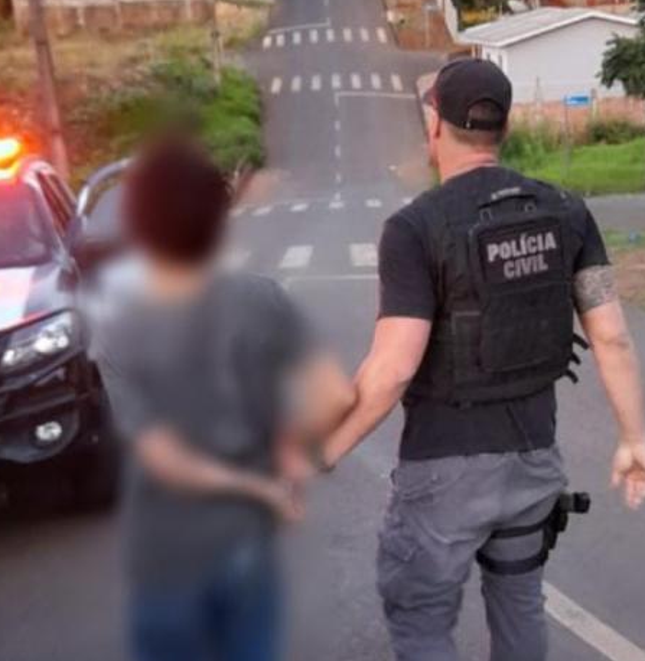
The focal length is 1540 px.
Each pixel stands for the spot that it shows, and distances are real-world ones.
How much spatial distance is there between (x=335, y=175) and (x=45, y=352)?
43489mm

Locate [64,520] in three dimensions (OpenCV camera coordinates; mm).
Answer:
(-480, 353, 2844)

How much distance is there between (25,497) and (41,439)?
1601mm

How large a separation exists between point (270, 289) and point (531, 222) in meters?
2.58

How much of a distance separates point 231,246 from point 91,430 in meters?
0.65

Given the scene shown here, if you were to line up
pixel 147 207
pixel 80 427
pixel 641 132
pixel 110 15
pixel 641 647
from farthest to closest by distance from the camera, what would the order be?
pixel 641 132 → pixel 641 647 → pixel 110 15 → pixel 80 427 → pixel 147 207

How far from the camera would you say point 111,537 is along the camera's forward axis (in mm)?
1117

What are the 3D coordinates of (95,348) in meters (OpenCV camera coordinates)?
(-0.15, 0.01, 1.04)

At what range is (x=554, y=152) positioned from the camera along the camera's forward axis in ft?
172

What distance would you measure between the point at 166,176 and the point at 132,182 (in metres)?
0.04

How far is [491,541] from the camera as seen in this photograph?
13.0ft

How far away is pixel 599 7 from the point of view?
68145 mm

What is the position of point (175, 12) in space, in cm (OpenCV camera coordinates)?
(-30, -65, 318)

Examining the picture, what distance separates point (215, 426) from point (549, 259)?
267cm

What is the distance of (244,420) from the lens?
107 centimetres

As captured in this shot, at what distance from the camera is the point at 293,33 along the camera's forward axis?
7.67 m

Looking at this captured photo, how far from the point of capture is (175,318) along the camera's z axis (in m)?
1.01

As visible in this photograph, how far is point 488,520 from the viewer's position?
3795 millimetres

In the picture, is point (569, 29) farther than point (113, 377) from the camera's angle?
Yes

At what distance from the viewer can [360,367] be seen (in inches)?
143

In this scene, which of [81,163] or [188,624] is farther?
[81,163]

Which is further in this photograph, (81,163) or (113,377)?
(81,163)

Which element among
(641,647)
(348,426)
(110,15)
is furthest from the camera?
(641,647)
